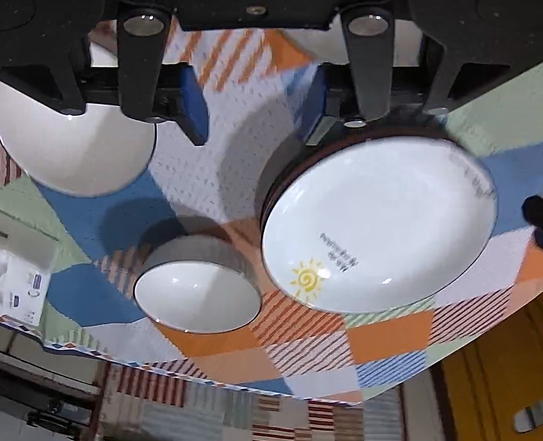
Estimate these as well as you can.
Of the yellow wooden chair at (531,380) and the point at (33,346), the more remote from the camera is the point at (33,346).
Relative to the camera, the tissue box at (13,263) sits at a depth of 316 mm.
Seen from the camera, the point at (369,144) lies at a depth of 233 mm.
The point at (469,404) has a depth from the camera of 653 mm.
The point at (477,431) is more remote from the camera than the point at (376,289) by 251 mm.
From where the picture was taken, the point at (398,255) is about 350 mm away.
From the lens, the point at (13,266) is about 318 mm away.
